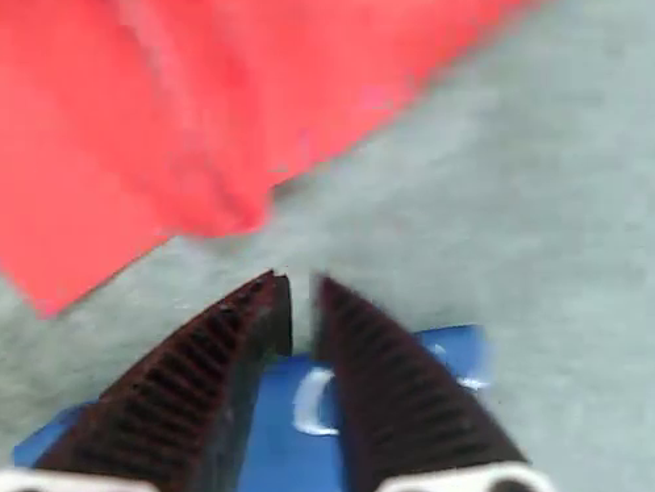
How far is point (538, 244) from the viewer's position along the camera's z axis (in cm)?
22.7

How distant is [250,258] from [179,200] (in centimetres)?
3.1

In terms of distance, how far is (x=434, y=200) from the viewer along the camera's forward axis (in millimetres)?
203

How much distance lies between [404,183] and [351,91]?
0.122 feet

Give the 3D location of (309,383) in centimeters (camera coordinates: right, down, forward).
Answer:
(-0.6, 4.7, 20.4)

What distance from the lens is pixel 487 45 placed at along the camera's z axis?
182 mm

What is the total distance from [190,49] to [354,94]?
0.050 meters

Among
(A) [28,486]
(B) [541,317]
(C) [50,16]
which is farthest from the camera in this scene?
(B) [541,317]

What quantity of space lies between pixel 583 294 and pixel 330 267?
0.112 meters

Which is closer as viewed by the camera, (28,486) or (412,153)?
(28,486)

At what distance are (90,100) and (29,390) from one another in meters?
0.095

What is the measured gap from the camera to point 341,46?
16.9cm

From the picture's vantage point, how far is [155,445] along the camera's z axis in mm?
86

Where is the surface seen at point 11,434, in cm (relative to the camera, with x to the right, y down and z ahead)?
(-10.2, 6.1, 19.1)

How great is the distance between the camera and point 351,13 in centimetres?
16.6

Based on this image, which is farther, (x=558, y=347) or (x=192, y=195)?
(x=558, y=347)

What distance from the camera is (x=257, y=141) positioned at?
17.4 cm

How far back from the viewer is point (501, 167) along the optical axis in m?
0.205

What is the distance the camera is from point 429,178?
19.8cm

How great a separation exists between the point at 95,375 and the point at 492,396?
0.161 meters

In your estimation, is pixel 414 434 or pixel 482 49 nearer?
pixel 414 434

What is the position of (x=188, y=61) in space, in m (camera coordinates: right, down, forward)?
(-0.037, -0.050, 0.157)

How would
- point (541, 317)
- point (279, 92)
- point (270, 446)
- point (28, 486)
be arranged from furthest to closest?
point (541, 317), point (270, 446), point (279, 92), point (28, 486)
